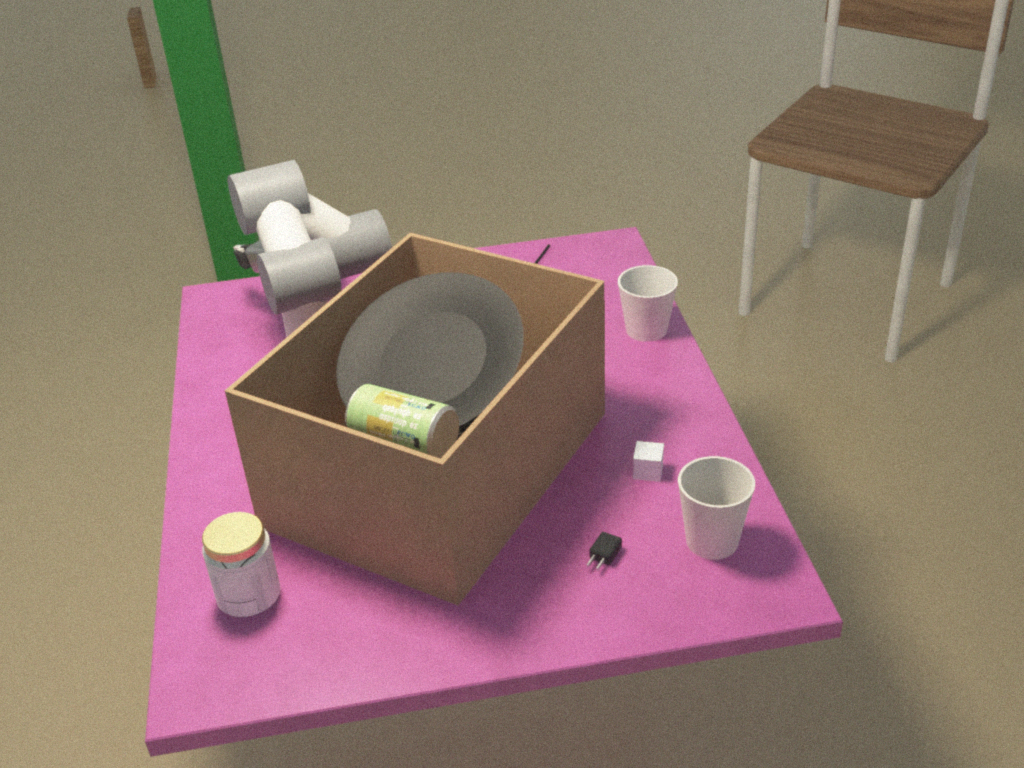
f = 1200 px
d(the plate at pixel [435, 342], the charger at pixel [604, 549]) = 0.34 m
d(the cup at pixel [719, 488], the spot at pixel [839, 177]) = 1.39 m
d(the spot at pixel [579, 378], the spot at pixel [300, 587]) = 0.44 m
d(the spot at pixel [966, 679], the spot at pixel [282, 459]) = 1.33 m
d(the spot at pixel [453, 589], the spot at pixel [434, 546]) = 0.06 m
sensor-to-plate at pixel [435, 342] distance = 1.53 m
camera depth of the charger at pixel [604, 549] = 1.45 m
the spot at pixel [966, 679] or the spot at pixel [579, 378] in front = the spot at pixel [579, 378]
